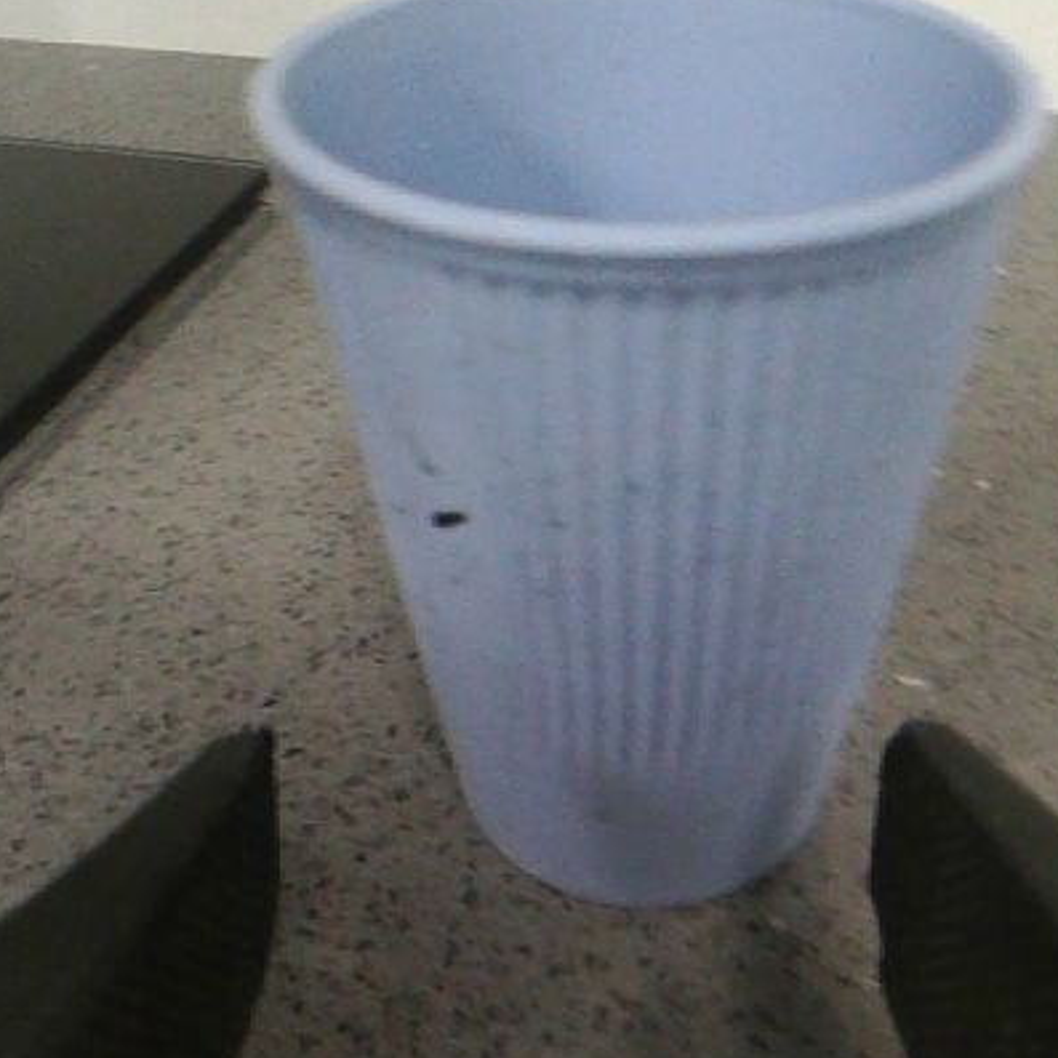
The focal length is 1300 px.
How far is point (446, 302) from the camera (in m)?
0.119
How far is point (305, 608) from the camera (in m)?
0.231
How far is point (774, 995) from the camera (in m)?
0.170
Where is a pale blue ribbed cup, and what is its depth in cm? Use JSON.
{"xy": [521, 174], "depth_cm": 17.9}
